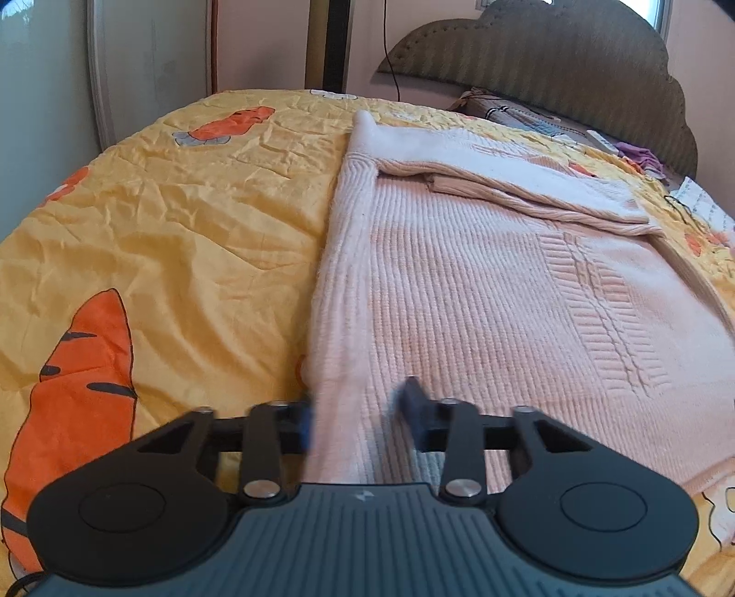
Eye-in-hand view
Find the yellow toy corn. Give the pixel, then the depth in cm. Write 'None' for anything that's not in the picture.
None
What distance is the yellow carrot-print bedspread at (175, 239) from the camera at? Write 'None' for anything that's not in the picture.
Approx. 21.9cm
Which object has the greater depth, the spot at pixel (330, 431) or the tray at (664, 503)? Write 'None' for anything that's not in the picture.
None
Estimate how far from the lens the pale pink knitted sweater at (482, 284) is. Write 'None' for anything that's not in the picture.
Approx. 21.8cm
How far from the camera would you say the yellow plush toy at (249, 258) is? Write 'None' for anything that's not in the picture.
None
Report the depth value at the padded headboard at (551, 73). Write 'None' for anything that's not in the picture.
Approx. 111.9cm
